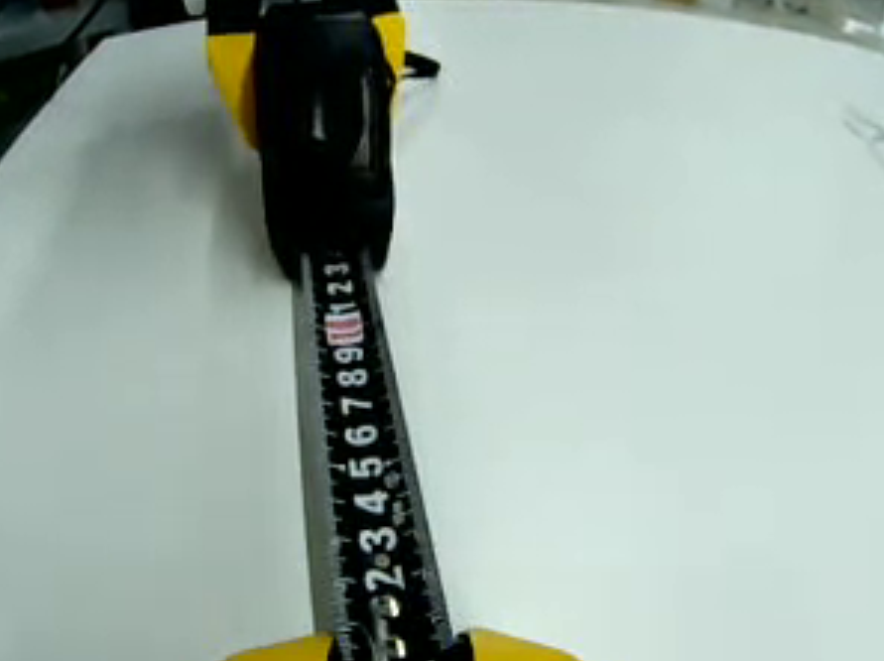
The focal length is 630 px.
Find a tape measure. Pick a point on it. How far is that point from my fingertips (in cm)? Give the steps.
Where the fingertips would meet: at (417, 609), depth: about 12.5 cm
Tape measure: at (370, 540), depth: about 13.3 cm
Forward = object depth - fingertip depth = 13.3 - 12.5 = 0.8 cm
Right of the fingertips: about -1.0 cm
Down from the fingertips: about -1.4 cm
Distance = sqrt(forward^2 + right^2 + down^2) = sqrt(0.8^2 + (-1.0)^2 + (-1.4)^2) = 1.9 cm
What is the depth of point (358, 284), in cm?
19.7
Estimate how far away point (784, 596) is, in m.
0.126
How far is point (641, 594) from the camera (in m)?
0.131
